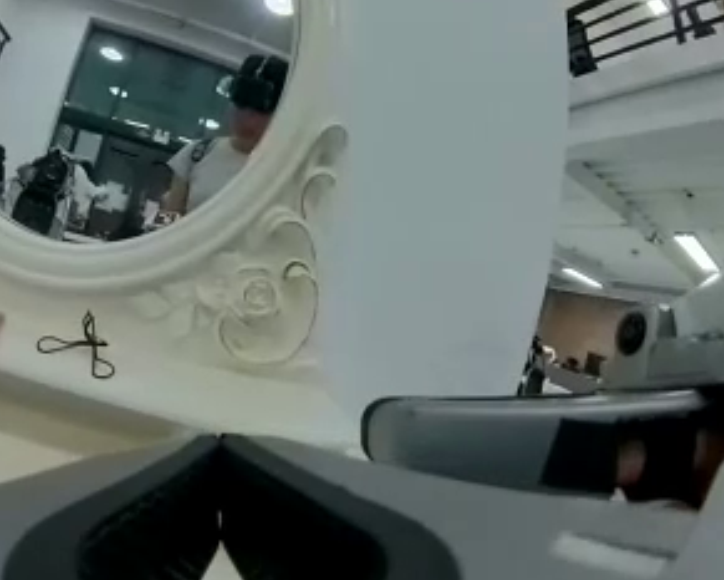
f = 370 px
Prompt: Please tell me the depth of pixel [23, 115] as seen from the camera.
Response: 29.5 centimeters

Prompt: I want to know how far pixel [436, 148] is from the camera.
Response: 58.3 centimeters

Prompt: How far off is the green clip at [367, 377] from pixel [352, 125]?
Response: There isn't a green clip in this view.

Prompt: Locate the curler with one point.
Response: [83, 349]

